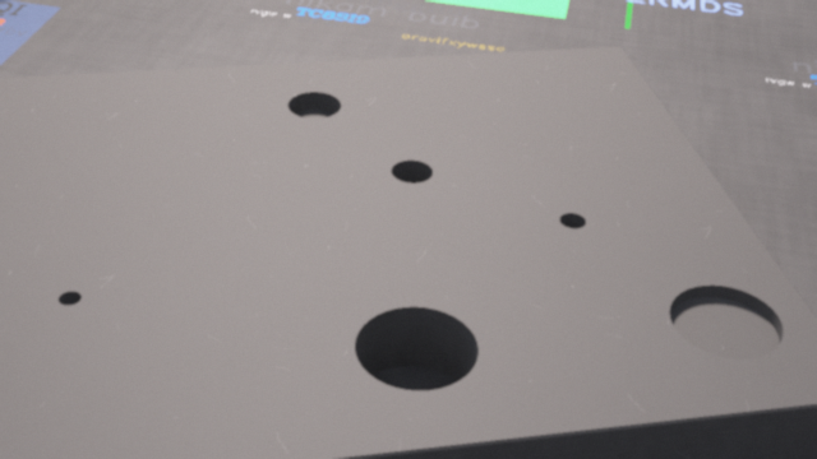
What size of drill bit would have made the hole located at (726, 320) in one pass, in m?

0.027

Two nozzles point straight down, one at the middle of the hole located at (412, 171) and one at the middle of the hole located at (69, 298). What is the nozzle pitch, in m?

0.100

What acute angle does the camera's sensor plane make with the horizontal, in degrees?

54

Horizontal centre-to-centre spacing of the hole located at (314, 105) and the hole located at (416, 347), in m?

0.111

